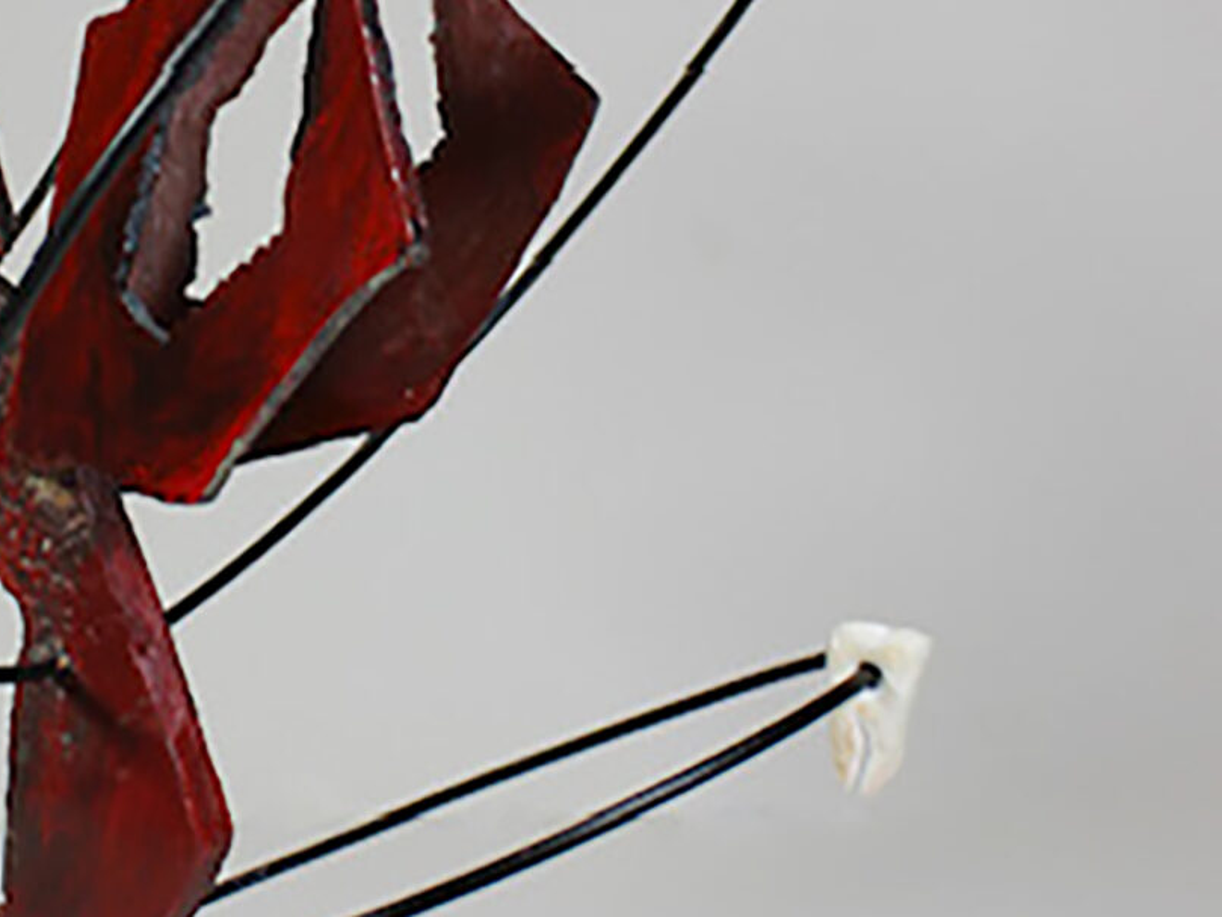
1. Give me the depth of the white bone-like object at (x=876, y=707).
Approximately 37.8 in
2. What's the z-distance of the curved black rod at (x=515, y=769) from the camera?
Approximately 40.8 in
3. what is distance between the curved black rod at (x=515, y=769) and the white bone-like object at (x=876, y=707)
Approximately 3.8 in
